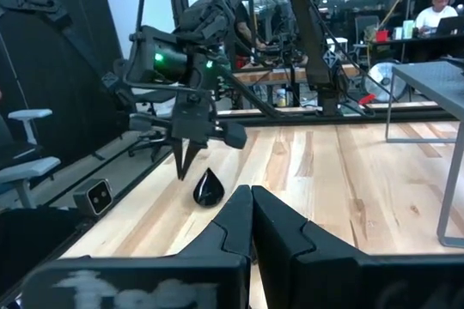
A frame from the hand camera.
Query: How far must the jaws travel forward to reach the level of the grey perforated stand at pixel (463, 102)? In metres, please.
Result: 0.171 m.
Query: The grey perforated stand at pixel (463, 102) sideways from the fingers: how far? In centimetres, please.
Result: Right: 21.3 cm.
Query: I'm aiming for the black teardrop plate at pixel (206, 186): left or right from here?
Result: Left.
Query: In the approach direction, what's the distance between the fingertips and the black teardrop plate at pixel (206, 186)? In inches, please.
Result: 11.3 in.
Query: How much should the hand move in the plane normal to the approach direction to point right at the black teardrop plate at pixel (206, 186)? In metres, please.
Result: Left: 0.047 m, then down: 0.139 m.
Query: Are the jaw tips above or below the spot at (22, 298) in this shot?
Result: Above.
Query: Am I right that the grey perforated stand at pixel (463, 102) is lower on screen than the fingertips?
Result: No.
